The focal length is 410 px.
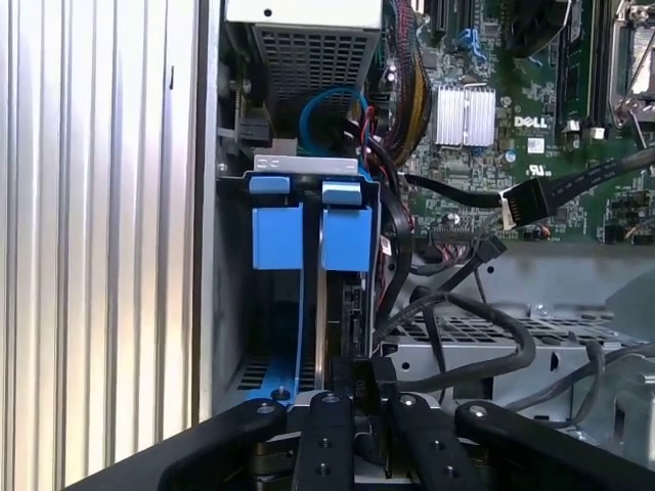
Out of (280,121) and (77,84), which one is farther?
(77,84)

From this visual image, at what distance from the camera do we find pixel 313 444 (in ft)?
0.29

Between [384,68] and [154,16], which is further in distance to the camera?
[154,16]

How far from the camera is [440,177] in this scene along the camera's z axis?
1.007ft

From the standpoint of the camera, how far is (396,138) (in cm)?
24.5

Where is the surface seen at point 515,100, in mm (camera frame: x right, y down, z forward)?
(144, -114, 308)

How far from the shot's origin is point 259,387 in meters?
0.22

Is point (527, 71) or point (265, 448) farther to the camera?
point (527, 71)

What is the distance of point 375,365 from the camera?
0.483 feet

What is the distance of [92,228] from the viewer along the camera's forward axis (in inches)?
12.60

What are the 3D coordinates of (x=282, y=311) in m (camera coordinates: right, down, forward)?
(-0.035, 0.048, 0.315)

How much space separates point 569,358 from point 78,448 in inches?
14.60

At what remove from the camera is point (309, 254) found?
0.18m

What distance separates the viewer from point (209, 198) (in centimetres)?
15.8

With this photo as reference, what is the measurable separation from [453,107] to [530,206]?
7.51 inches

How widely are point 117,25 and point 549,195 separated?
0.34 meters

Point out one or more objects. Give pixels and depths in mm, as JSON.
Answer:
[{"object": "disk", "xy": [347, 240], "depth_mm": 173}]

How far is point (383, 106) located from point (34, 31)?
0.28m
